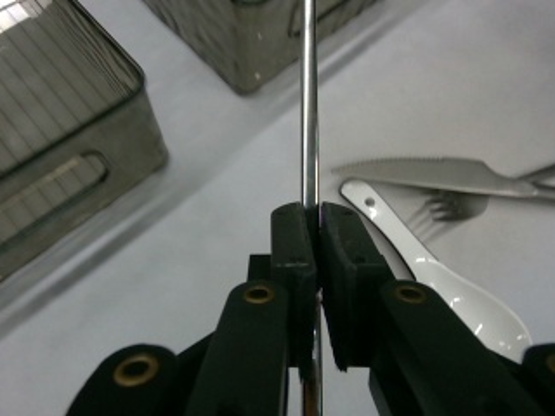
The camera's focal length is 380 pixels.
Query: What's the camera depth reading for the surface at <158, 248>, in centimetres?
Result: 21.0 cm
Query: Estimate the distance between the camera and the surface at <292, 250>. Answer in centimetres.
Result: 7.7 cm
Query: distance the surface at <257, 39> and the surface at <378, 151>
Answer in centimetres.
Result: 10.2 cm
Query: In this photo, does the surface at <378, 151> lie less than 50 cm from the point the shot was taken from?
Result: yep
